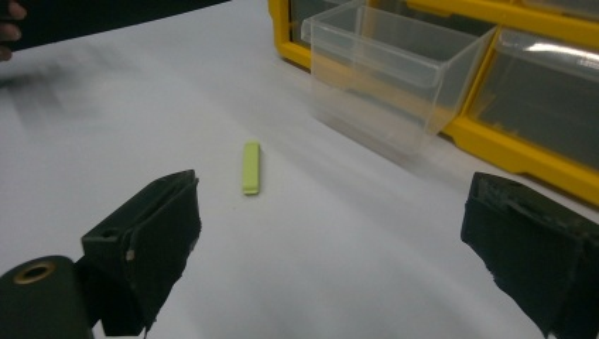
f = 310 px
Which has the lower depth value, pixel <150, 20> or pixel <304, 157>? Pixel <304, 157>
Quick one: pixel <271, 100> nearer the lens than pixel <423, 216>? No
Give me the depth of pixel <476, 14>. Approximately 23.2 centimeters
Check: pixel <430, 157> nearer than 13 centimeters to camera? No
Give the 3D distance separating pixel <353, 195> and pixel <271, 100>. Approximately 16.1 centimeters
